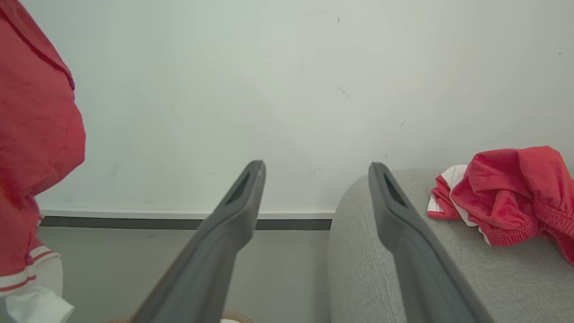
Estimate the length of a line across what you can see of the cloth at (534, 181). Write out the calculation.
Physical size ~ 9.9 cm
Edge pixels: (519, 242), (544, 146)
Size in the image = sqrt((544 - 519)**2 + (242 - 146)**2) = 99 px
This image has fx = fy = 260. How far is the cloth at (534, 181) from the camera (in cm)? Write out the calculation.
Depth = focal length * physical size / size in the image = 260 * 9.9 / 99 = 26.0 cm
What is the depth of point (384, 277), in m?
0.297
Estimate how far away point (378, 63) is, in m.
0.628
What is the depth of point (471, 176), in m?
0.299
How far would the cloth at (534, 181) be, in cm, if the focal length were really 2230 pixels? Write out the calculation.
Depth = focal length * physical size / size in the image = 2230 * 9.9 / 99 = 223.0 cm
